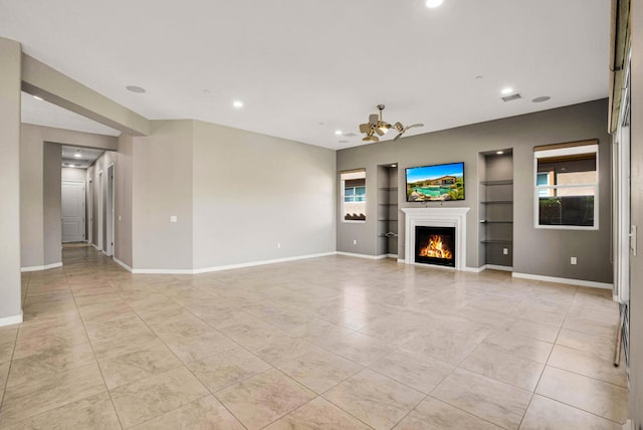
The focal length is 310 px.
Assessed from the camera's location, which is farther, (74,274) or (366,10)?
(74,274)

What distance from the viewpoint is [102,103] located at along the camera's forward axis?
15.8 ft

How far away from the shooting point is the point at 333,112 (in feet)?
18.5

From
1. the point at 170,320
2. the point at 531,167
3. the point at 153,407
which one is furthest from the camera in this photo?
the point at 531,167

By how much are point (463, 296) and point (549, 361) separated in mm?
1968

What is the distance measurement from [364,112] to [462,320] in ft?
12.6

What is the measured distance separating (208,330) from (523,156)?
606cm

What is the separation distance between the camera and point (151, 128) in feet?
20.1

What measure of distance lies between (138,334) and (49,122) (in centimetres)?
582

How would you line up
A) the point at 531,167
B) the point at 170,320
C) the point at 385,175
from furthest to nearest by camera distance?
the point at 385,175
the point at 531,167
the point at 170,320

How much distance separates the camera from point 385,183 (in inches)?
332

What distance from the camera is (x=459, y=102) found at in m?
5.14

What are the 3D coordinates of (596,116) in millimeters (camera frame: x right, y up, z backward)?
(4491, 1617, -5000)

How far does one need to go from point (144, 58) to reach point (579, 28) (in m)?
4.76

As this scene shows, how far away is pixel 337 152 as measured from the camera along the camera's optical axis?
910 centimetres

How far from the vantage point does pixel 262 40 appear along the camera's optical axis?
330 cm

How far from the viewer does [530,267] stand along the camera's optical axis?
5.70 meters

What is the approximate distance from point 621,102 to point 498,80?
152 cm

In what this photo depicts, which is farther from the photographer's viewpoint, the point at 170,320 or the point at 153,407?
the point at 170,320

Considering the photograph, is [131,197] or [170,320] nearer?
[170,320]

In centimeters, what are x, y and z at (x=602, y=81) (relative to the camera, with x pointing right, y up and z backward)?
(395, 187, -431)

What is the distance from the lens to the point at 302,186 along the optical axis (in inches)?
321

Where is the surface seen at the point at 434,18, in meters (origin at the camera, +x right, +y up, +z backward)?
(1.08, 1.87, -2.92)
